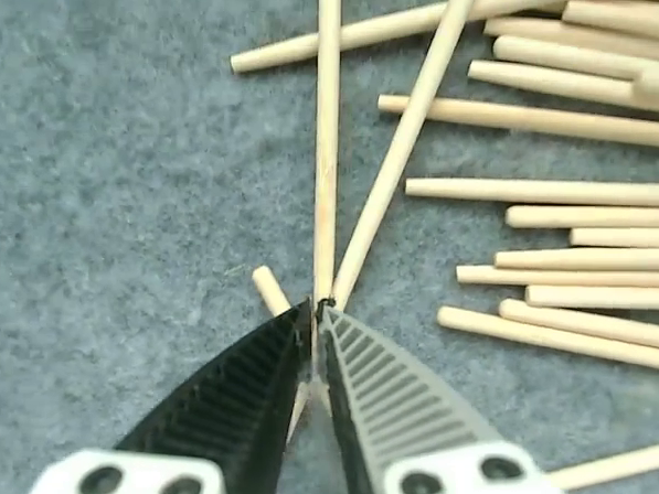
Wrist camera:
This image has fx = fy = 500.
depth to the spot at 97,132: 15.0 cm
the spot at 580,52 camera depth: 12.5 cm
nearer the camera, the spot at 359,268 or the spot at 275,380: the spot at 275,380
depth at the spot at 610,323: 13.5 cm
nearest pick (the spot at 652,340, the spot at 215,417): the spot at 215,417
